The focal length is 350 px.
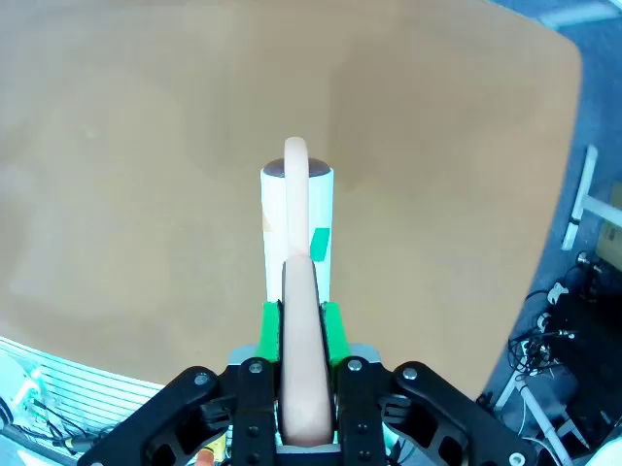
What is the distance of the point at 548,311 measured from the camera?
143.8cm

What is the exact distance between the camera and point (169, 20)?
1.038 ft

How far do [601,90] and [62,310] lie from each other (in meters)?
1.958

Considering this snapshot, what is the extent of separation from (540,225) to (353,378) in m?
0.407

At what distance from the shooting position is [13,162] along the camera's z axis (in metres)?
0.365

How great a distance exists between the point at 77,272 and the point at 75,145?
176 millimetres

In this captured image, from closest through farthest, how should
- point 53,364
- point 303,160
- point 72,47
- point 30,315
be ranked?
point 303,160 < point 72,47 < point 30,315 < point 53,364

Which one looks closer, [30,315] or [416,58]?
[416,58]

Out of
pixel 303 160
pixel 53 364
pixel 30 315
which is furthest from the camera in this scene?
pixel 53 364

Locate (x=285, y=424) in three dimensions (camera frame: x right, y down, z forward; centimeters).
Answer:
(-0.8, 5.6, 9.8)

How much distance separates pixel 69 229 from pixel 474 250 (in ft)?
1.730

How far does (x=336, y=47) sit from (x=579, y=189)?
57.85 inches

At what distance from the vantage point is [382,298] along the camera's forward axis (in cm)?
42.6

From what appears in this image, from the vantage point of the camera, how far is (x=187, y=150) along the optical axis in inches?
14.43

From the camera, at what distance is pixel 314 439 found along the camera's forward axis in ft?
0.309

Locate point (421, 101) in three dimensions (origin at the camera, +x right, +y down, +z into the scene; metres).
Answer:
(0.117, -0.149, 0.347)

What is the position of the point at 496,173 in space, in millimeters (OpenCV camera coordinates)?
(216, -79, 371)

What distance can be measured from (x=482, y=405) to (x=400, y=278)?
1.707 meters

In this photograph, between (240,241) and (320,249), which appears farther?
(240,241)

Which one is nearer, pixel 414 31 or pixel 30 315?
pixel 414 31

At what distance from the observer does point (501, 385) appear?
159.8 centimetres

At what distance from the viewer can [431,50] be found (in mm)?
328

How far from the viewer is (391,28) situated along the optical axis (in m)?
0.321
